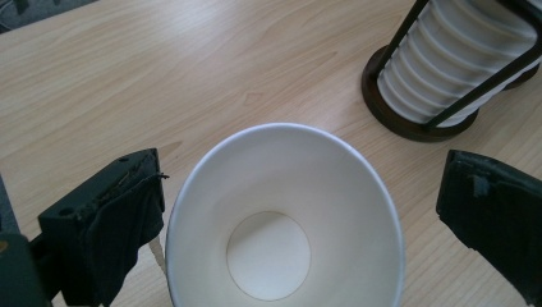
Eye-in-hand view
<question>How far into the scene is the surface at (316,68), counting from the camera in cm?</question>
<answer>26.9 cm</answer>
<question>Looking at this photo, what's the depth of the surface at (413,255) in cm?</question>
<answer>20.4 cm</answer>
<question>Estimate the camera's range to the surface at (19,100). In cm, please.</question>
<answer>23.5 cm</answer>
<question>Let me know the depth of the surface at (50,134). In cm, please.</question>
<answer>22.4 cm</answer>
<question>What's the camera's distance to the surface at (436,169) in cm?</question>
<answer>23.4 cm</answer>
